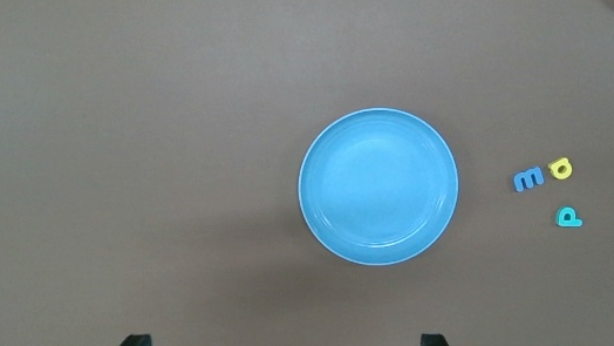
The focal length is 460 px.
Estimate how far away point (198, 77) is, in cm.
56.5
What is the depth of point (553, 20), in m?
0.557
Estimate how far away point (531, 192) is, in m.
0.587
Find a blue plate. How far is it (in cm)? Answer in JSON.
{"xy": [379, 176], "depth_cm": 57.7}
